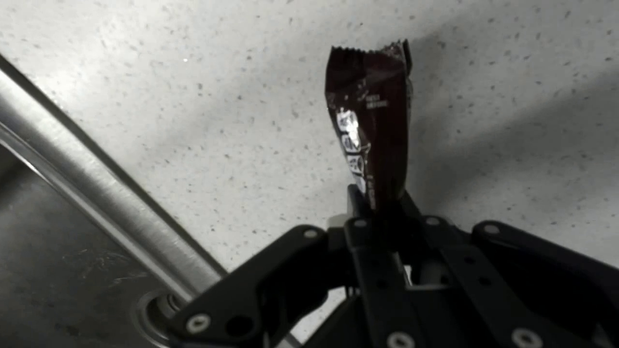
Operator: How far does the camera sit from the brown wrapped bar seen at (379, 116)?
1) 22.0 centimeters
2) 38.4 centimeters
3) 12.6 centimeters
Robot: 3) 12.6 centimeters
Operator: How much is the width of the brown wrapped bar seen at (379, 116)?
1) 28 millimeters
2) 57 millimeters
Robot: 1) 28 millimeters
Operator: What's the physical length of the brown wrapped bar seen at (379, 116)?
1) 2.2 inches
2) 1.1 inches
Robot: 1) 2.2 inches
